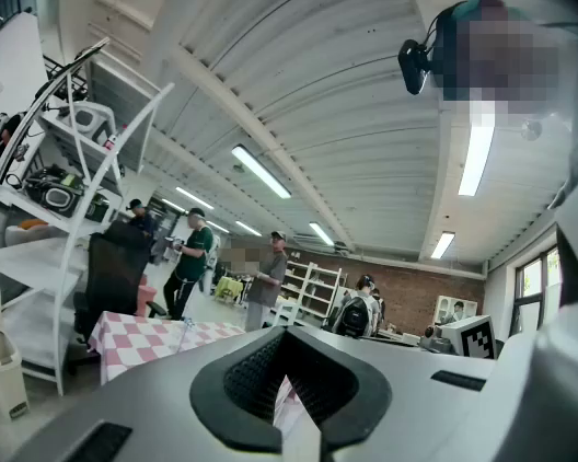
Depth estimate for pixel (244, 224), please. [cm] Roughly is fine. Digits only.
566
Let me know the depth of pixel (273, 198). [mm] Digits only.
3947
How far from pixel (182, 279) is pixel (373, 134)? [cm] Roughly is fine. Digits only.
278
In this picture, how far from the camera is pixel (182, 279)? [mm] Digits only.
1740
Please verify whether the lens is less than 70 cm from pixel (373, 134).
no
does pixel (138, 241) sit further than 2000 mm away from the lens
no
